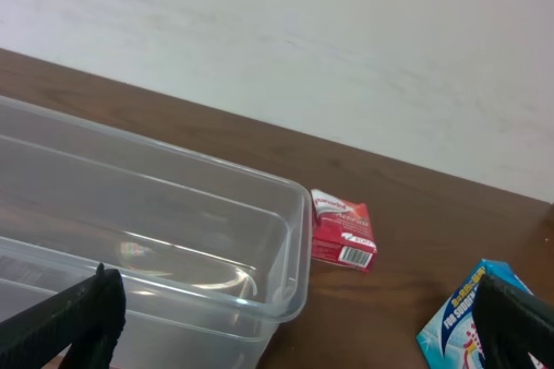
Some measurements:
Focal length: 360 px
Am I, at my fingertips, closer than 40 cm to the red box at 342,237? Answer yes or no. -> yes
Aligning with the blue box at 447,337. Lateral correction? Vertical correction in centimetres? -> right 11.6 cm / down 16.1 cm
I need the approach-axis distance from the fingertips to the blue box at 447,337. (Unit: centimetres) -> 12.5 cm
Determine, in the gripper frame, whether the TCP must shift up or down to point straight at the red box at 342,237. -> down
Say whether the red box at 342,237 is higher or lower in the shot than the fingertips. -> higher
